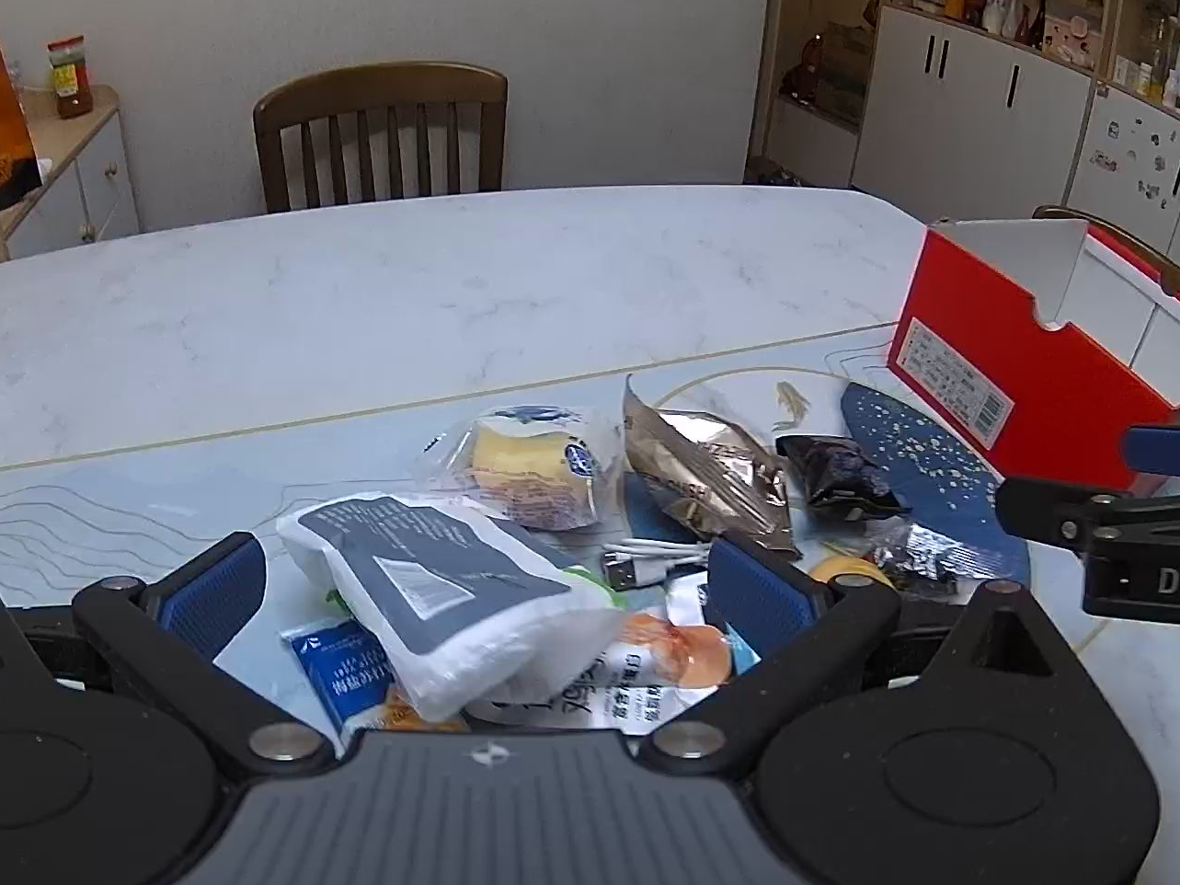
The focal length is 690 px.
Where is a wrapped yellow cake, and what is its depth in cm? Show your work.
Pixel: (532, 465)
Edges: (435, 448), (611, 478)
Span in pixels = √((611 − 435)² + (478 − 448)²) = 179 px
Actual span ≈ 8.1 cm
Depth = focal length × actual span ÷ span in pixels = 690 × 8.1 ÷ 179 = 31.2 cm
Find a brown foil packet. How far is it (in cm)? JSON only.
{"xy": [707, 479], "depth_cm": 27.2}
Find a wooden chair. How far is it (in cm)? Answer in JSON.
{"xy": [384, 86], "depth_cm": 108.6}
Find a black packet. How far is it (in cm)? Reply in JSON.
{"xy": [841, 475], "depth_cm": 29.1}
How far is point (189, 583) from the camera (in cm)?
10.4
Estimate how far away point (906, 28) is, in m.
1.969
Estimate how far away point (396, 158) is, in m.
1.167
